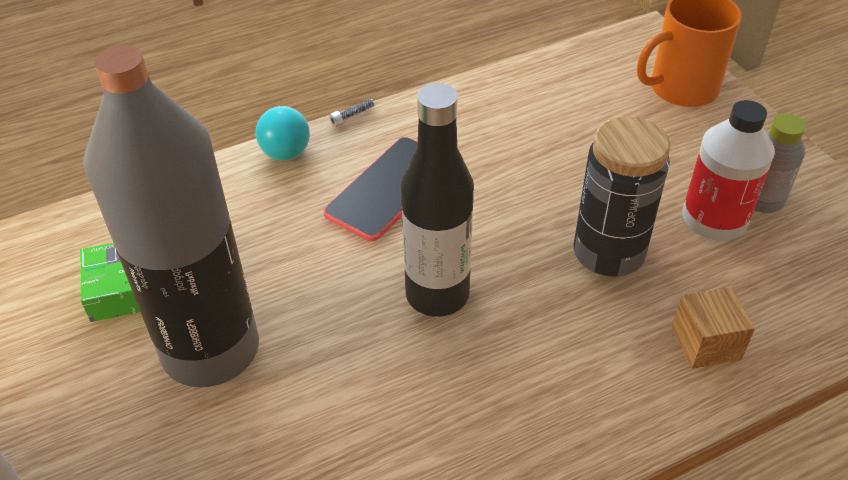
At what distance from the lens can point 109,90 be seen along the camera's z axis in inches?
22.86

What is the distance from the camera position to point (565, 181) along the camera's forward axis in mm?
945

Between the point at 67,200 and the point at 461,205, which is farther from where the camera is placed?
the point at 67,200

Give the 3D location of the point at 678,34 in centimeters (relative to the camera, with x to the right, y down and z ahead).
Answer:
(27.1, -21.9, 96.8)

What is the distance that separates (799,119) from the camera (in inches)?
33.80

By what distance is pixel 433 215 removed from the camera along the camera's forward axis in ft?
2.393

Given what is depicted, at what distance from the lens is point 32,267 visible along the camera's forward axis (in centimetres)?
87.3

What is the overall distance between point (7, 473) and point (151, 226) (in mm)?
205

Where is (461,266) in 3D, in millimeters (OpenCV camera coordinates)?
(33, 23, 788)

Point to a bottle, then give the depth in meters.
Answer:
(169, 224), 0.633 meters

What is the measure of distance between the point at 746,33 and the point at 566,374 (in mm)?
1893

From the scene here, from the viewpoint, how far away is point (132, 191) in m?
0.606

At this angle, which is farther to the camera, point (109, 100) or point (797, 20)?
point (797, 20)

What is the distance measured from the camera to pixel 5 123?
2.344 metres

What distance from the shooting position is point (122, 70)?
0.571 metres

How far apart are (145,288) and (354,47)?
76.79 inches

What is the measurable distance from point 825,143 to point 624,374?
1.726 meters

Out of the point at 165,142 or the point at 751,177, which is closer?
the point at 165,142
